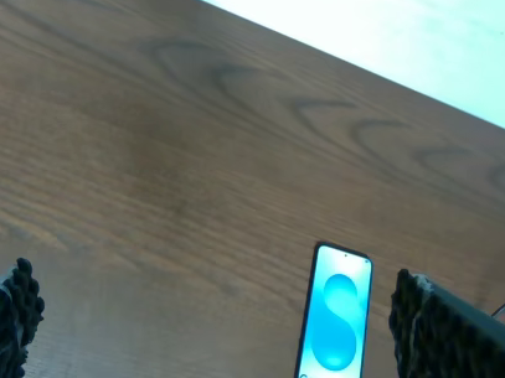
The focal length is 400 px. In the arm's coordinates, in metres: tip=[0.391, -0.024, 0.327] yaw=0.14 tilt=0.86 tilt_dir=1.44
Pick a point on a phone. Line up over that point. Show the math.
Phone: at (341, 273)
Where the gripper would land: (111, 304)
Gap right in the picture ~ 0.257 m
Gap up in the picture ~ 0.039 m
Picture right, in the arm's axes = (cos(yaw), sin(yaw)) = (cos(0.14), sin(0.14)) = (0.990, 0.140)
Picture up, in the arm's axes = (-sin(yaw), cos(yaw)) = (-0.140, 0.990)
Move = gap right * picture right + gap up * picture up = 0.257 * (0.990, 0.140) + 0.039 * (-0.140, 0.990) = (0.249, 0.075) m
Goal = tip + move = (0.391, -0.024) + (0.249, 0.075) = (0.640, 0.051) m
Distance to move = sqrt(0.249**2 + 0.075**2) = 0.260 m
Lined up before the move (within 0.02 m)? 0.260 >= 0.02, so no
